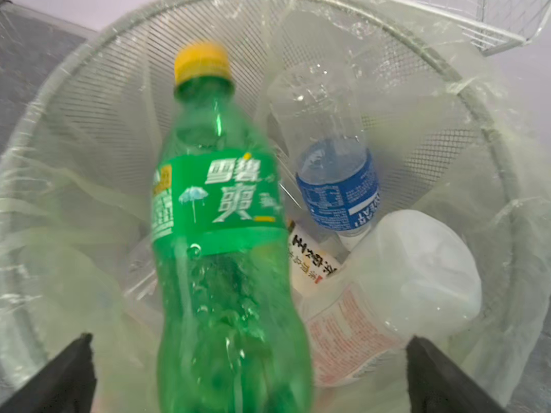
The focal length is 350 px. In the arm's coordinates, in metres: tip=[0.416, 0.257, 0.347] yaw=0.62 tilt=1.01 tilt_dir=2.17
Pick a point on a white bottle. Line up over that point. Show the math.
White bottle: at (406, 286)
Spot straight below the gripper: (243, 384)
Offset right in the picture ≈ 0.068 m
Offset up in the picture ≈ 0.031 m
Picture right, in the arm's axes = (cos(yaw), sin(yaw)) = (cos(0.62), sin(0.62)) = (0.814, 0.581)
Picture up, in the arm's axes = (-sin(yaw), cos(yaw)) = (-0.581, 0.814)
Move = offset right × picture right + offset up × picture up = 0.068 × (0.814, 0.581) + 0.031 × (-0.581, 0.814) = (0.037, 0.065) m
Goal = tip + move = (0.416, 0.257) + (0.037, 0.065) = (0.453, 0.322) m
Length of the move = √(0.037² + 0.065²) = 0.075 m
Lined up to begin with (within 0.02 m)? 0.075 ≥ 0.02, so no
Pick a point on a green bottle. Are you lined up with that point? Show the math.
Green bottle: at (220, 248)
Spot straight below the gripper: (243, 384)
Offset right in the picture ≈ -0.015 m
Offset up in the picture ≈ 0.039 m
Picture right, in the arm's axes = (cos(yaw), sin(yaw)) = (cos(0.62), sin(0.62)) = (0.814, 0.581)
Picture up, in the arm's axes = (-sin(yaw), cos(yaw)) = (-0.581, 0.814)
Move = offset right × picture right + offset up × picture up = -0.015 × (0.814, 0.581) + 0.039 × (-0.581, 0.814) = (-0.035, 0.023) m
Goal = tip + move = (0.416, 0.257) + (-0.035, 0.023) = (0.381, 0.280) m
Length of the move = √((-0.035)² + 0.023²) = 0.042 m
Lined up (within 0.02 m)? 0.042 ≥ 0.02, so no
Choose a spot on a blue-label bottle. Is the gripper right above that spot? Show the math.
Blue-label bottle: at (335, 164)
Spot straight below the gripper: (243, 384)
Offset right in the picture ≈ 0.063 m
Offset up in the picture ≈ 0.130 m
Picture right, in the arm's axes = (cos(yaw), sin(yaw)) = (cos(0.62), sin(0.62)) = (0.814, 0.581)
Picture up, in the arm's axes = (-sin(yaw), cos(yaw)) = (-0.581, 0.814)
Move = offset right × picture right + offset up × picture up = 0.063 × (0.814, 0.581) + 0.130 × (-0.581, 0.814) = (-0.024, 0.142) m
Goal = tip + move = (0.416, 0.257) + (-0.024, 0.142) = (0.392, 0.399) m
Length of the move = √((-0.024)² + 0.142²) = 0.144 m
Lined up (within 0.02 m)? 0.144 ≥ 0.02, so no
